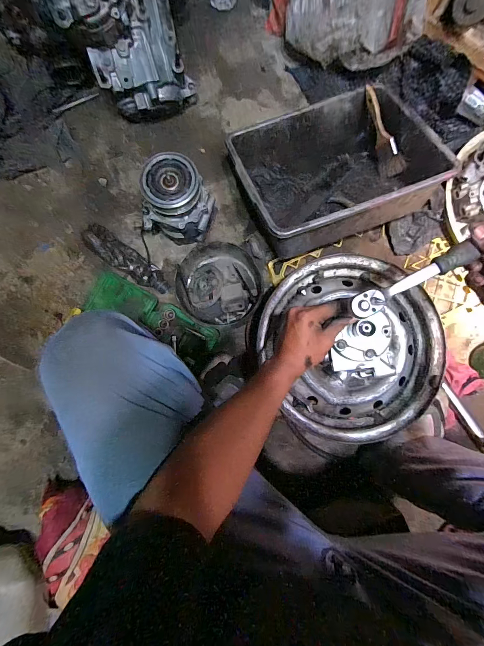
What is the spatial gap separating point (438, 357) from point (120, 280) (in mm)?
707

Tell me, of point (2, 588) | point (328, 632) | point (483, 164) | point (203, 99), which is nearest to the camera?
point (328, 632)

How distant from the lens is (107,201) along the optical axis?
77.3 cm

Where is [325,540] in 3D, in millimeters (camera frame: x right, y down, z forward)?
(108, 279, 395)

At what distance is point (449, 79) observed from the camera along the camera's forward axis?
0.684 m

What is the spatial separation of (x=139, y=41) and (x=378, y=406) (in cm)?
88.9

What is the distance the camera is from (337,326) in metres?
0.449

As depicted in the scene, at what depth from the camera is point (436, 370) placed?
592mm

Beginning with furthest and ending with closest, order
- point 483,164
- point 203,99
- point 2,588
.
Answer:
1. point 203,99
2. point 483,164
3. point 2,588

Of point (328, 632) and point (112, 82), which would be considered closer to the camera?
point (328, 632)

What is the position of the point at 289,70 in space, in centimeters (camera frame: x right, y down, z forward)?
(12.3, -65.5, 79.6)

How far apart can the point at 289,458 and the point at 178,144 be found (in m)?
0.817

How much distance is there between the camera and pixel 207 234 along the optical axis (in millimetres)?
761

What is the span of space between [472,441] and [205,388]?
613 mm

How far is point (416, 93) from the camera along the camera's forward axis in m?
0.729

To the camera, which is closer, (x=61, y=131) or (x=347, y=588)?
(x=347, y=588)

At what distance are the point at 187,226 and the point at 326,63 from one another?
53.6 cm

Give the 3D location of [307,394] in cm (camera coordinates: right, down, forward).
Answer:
(12.8, 14.0, 60.3)

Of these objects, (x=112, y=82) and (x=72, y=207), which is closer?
(x=112, y=82)

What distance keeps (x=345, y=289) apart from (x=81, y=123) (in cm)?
75.8

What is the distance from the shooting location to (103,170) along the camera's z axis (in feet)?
2.542

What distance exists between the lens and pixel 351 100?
0.686 metres

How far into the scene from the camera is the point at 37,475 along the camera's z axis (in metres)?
0.701
